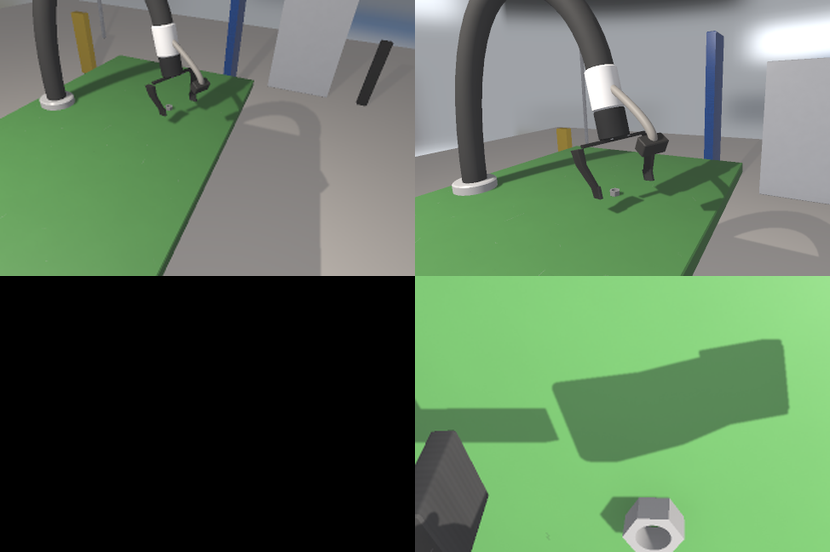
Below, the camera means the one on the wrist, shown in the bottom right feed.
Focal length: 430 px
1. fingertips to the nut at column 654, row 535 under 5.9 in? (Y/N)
Y
